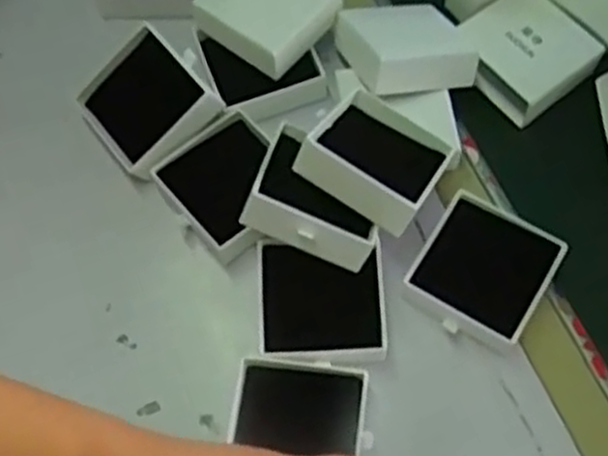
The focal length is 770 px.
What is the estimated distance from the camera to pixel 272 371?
545 mm

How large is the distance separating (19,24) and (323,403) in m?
0.432

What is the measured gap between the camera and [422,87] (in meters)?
0.618

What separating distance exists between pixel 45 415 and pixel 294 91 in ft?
1.223

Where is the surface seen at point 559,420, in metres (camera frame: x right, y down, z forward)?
(0.179, 0.135, 0.532)

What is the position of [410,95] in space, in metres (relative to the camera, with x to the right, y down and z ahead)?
(0.085, -0.106, 0.612)

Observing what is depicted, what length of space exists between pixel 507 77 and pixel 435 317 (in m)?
0.213

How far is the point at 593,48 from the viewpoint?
2.085ft

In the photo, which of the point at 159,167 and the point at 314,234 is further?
the point at 159,167

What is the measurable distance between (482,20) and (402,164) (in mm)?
181

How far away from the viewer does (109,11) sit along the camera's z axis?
2.296ft

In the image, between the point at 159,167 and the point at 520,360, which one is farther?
the point at 159,167

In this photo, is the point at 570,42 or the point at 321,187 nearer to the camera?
the point at 321,187

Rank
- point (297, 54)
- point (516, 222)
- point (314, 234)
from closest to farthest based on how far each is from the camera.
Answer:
1. point (314, 234)
2. point (516, 222)
3. point (297, 54)

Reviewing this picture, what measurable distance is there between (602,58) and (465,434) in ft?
1.106

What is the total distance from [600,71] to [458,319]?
26.6cm

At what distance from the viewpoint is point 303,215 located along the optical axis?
20.11 inches

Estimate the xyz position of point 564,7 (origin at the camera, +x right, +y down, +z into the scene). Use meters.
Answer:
(0.230, -0.195, 0.670)

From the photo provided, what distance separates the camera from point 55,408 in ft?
1.131

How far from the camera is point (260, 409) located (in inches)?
21.72

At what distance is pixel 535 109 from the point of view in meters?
0.630

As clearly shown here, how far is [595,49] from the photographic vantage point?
63.6cm

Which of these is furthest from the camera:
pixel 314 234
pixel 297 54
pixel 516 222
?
pixel 297 54
